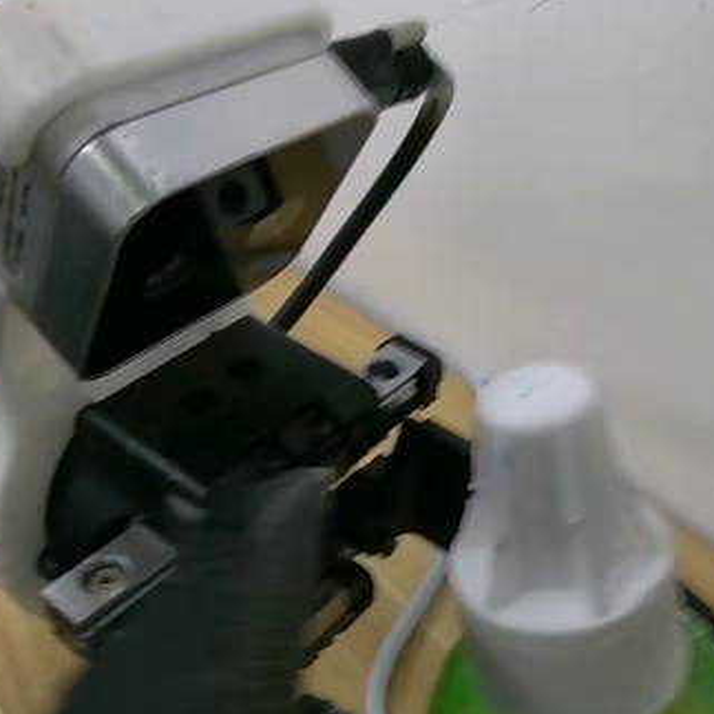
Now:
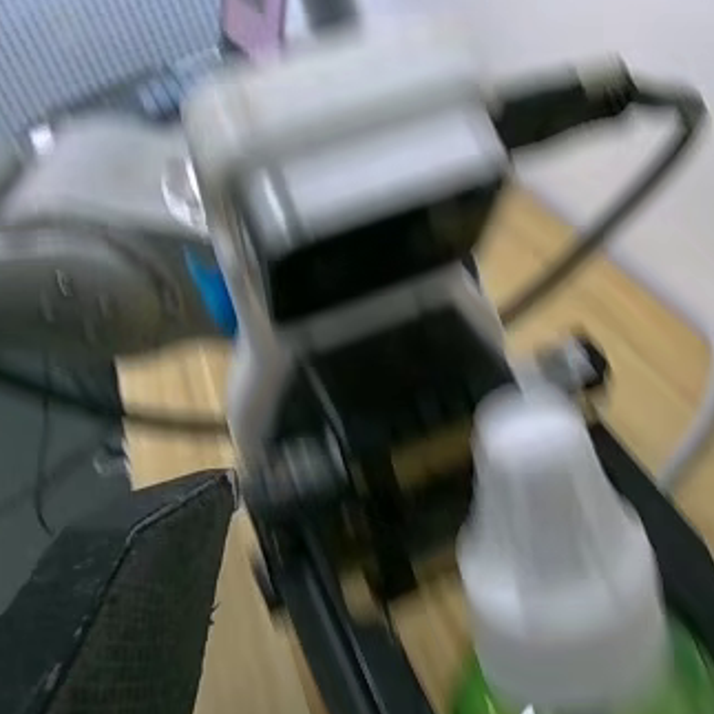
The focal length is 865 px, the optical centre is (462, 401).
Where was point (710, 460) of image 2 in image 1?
hidden
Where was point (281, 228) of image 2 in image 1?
moved
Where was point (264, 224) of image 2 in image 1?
moved
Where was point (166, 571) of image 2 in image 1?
on the gripper
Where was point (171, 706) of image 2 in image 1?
on the gripper
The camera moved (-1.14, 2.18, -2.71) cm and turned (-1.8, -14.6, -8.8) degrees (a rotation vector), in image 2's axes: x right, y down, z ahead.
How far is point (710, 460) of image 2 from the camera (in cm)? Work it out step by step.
Match in image 1: hidden, so can't triangulate
Estimated depth ≈ 37.5 cm
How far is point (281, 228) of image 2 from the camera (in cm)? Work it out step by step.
Match in image 1: it moved, so can't triangulate
Estimated depth ≈ 11.9 cm
